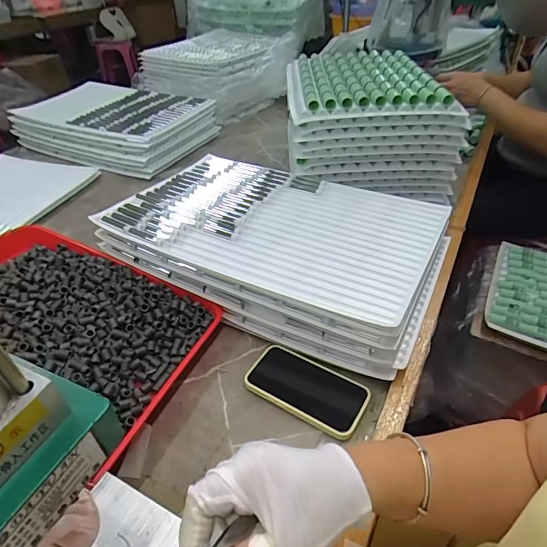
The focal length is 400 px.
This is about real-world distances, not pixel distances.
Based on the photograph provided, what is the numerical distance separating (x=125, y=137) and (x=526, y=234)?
3.583 feet

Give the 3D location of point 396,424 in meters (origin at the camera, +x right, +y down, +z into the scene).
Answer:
(0.140, 0.171, 0.449)

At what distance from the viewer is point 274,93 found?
1390 mm

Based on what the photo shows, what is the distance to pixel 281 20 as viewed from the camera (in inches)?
60.65

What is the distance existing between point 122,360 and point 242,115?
3.429 feet

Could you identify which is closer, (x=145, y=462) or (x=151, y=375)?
(x=145, y=462)

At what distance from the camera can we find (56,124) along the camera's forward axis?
1.09 metres

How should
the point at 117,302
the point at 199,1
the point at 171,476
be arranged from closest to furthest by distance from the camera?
the point at 171,476 → the point at 117,302 → the point at 199,1

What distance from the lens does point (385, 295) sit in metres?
0.49

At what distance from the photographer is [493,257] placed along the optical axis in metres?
1.02

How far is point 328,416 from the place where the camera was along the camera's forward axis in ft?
1.98

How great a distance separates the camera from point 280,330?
1.783 ft

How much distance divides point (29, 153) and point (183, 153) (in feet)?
1.56

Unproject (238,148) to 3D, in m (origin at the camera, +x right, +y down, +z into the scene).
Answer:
(-0.104, -0.377, 1.204)

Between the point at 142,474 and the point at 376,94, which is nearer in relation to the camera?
the point at 142,474

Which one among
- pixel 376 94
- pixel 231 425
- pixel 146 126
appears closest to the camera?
pixel 231 425

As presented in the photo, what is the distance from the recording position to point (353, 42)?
1239 mm

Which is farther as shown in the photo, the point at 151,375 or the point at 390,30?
the point at 390,30

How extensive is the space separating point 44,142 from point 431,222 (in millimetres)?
1060

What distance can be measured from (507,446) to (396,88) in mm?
640

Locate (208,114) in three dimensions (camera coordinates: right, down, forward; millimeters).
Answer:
(-190, -467, 1176)

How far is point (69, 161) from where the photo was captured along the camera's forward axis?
1.10m

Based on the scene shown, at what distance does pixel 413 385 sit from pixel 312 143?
466 millimetres
